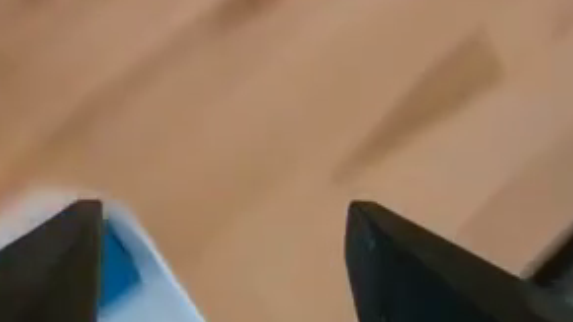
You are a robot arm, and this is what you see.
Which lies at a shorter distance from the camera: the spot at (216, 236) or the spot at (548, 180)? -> The spot at (216, 236), it seems.
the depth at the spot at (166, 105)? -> It's 28.5 cm away.
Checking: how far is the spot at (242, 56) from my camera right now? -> It's roughly 29.8 cm from the lens.
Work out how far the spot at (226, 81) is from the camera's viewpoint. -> Maybe 29.6 cm.
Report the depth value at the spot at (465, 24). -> The camera is 35.2 cm from the spot at (465, 24).
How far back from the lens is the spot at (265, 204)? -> Approximately 31.4 cm.
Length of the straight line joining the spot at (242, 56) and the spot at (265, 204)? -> That's roughly 7.2 cm.
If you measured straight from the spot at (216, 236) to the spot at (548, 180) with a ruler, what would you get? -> The distance is about 20.0 cm.
